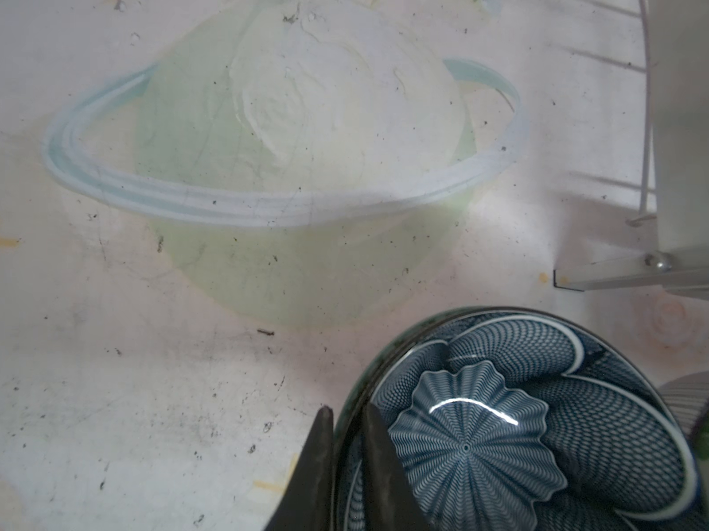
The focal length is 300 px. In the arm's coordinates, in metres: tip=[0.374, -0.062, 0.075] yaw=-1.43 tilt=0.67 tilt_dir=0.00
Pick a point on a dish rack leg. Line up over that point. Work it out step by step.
Dish rack leg: at (693, 137)
Where the gripper would land: (332, 385)
Error right in the image ≈ 0.160 m
Error up in the image ≈ 0.106 m
Image right, in the arm's axes = (cos(yaw), sin(yaw)) = (cos(-1.43), sin(-1.43)) = (0.140, -0.990)
Image up, in the arm's axes = (-sin(yaw), cos(yaw)) = (0.990, 0.140)
Move = error right × image right + error up × image up = 0.160 × (0.140, -0.990) + 0.106 × (0.990, 0.140) = (0.127, -0.144) m
Goal = tip + move = (0.374, -0.062) + (0.127, -0.144) = (0.501, -0.206) m
Distance to move = √(0.127² + (-0.144)²) = 0.192 m
Lined up before moving (within 0.02 m)? 0.192 ≥ 0.02, so no
